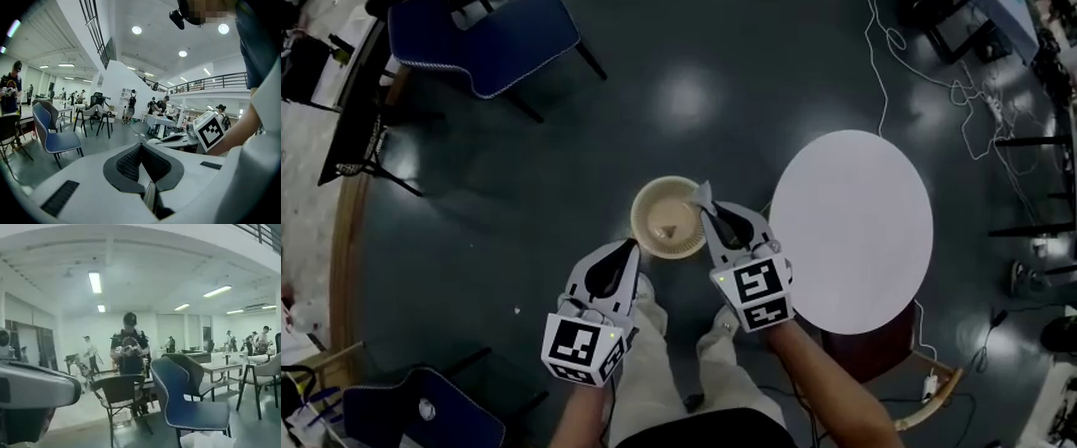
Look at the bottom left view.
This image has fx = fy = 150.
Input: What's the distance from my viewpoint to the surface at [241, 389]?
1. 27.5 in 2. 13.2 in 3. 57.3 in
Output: 3.
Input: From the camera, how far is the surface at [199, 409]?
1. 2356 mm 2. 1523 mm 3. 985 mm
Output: 3.
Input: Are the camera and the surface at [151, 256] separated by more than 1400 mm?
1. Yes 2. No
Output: 1.
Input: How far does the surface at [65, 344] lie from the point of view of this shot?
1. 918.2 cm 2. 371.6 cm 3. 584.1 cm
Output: 3.
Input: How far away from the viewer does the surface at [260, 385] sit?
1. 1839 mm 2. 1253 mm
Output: 2.
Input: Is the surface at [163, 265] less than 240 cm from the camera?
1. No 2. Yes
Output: 1.
